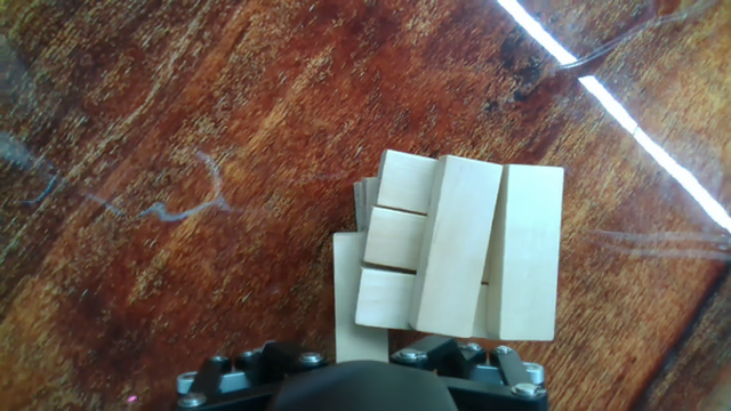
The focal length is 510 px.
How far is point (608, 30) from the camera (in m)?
0.34
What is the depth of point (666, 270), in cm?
34.8
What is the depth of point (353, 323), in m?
0.24
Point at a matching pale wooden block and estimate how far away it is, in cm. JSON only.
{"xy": [521, 273], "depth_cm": 22.2}
